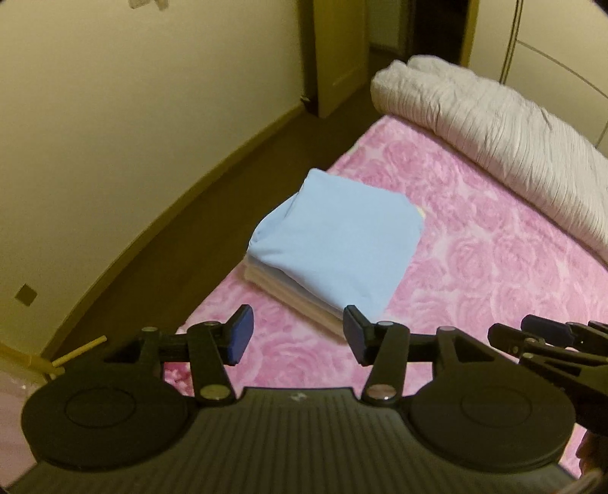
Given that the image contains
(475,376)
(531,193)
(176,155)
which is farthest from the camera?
(176,155)

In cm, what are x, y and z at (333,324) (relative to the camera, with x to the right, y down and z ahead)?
(5.2, 12.4, 41.9)

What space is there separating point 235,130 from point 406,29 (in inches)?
92.31

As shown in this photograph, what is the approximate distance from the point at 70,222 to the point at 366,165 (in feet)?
3.44

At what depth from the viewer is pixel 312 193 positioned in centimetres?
48.1

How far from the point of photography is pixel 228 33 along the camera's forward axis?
0.94 metres

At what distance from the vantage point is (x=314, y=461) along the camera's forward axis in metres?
0.04

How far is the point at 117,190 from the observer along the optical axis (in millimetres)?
932

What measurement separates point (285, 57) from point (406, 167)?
1088 millimetres

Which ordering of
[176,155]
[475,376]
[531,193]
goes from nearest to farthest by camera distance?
[475,376] < [531,193] < [176,155]

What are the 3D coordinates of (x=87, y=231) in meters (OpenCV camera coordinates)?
(-0.845, -0.051, 0.885)

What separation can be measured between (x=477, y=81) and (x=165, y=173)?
1.35 metres

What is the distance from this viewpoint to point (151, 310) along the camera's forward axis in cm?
101.2

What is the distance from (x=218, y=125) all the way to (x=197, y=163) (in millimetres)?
207

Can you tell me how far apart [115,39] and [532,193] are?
1351 mm

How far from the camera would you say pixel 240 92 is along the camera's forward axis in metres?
1.19

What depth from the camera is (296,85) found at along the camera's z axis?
1.48 meters

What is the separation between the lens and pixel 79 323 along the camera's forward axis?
3.142 ft

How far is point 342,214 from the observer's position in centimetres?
46.6

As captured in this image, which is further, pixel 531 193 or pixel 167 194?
pixel 167 194

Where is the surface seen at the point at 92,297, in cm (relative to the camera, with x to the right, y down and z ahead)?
(-93.4, 23.7, 99.8)

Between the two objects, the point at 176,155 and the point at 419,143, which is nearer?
the point at 419,143
